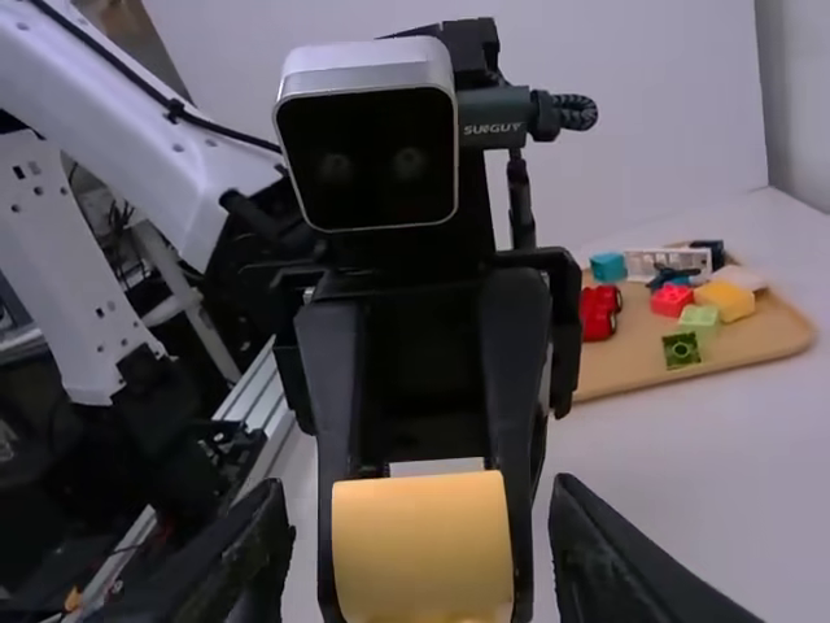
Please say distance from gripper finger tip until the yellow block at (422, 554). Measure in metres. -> approximately 0.010 m
